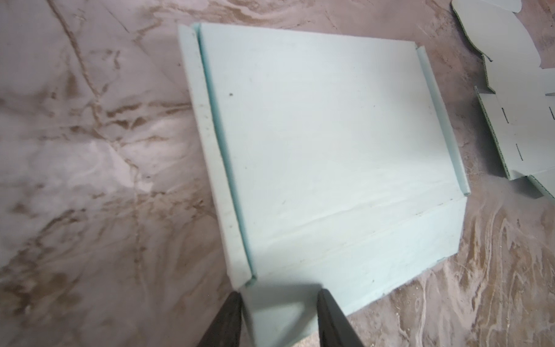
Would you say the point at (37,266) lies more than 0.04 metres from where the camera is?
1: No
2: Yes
2
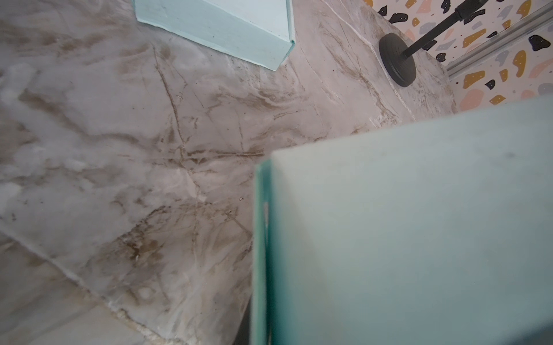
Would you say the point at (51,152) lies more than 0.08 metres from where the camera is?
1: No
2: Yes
2
